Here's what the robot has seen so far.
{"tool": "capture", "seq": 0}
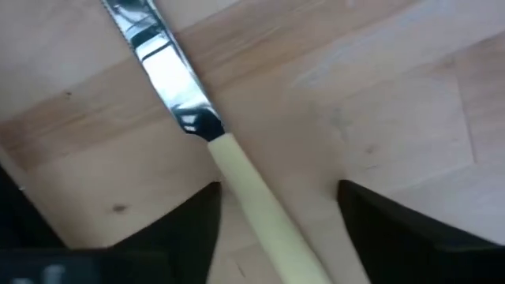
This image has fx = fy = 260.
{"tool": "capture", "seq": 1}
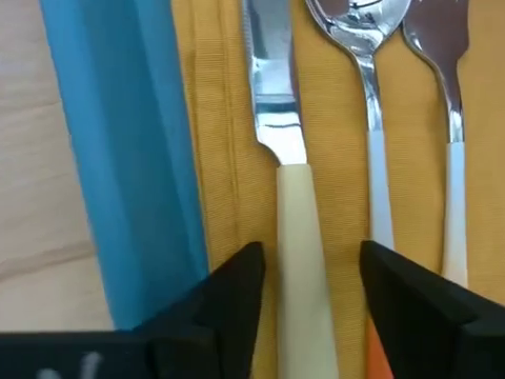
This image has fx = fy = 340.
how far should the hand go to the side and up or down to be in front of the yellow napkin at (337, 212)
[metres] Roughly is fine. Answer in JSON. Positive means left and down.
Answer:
{"left_m": -0.01, "down_m": -0.01}
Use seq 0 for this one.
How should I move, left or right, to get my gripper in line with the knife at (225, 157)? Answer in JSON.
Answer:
{"estimate": "left"}
